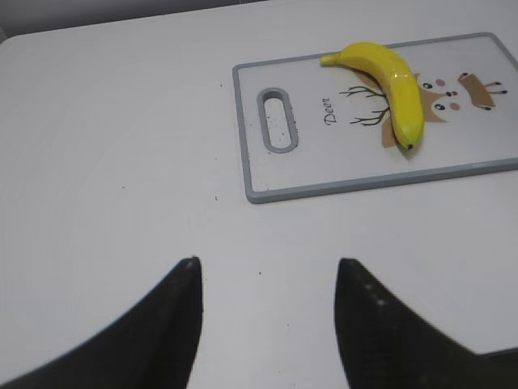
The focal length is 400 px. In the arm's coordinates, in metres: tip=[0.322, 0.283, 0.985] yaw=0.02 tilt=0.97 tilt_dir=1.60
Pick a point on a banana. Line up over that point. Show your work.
Banana: at (373, 58)
Going straight down, the gripper lands: below the picture
Gap right in the picture ~ 0.131 m
Gap up in the picture ~ 0.371 m
Picture right, in the arm's axes = (cos(yaw), sin(yaw)) = (cos(0.02), sin(0.02)) = (1.000, 0.020)
Picture up, in the arm's axes = (-sin(yaw), cos(yaw)) = (-0.020, 1.000)
Move = gap right * picture right + gap up * picture up = 0.131 * (1.000, 0.020) + 0.371 * (-0.020, 1.000) = (0.124, 0.374) m
Goal = tip + move = (0.322, 0.283) + (0.124, 0.374) = (0.446, 0.657) m
Distance to move = sqrt(0.124**2 + 0.374**2) = 0.394 m
Lined up already (within 0.02 m)? 0.394 >= 0.02, so no
